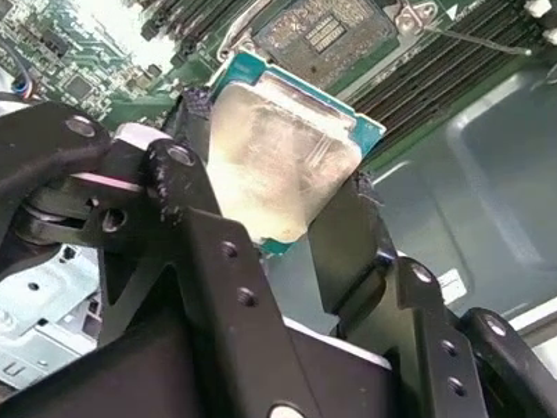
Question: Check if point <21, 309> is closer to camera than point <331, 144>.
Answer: No.

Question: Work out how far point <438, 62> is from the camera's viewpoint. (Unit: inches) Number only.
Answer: 12.1

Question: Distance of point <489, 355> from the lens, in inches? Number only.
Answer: 4.3

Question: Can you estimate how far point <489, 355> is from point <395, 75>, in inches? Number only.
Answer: 9.0

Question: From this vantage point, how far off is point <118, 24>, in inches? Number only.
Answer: 11.2

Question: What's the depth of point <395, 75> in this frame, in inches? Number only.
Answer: 12.3

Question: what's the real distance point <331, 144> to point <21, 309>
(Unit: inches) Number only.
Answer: 9.0

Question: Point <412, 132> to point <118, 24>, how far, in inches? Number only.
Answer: 7.0

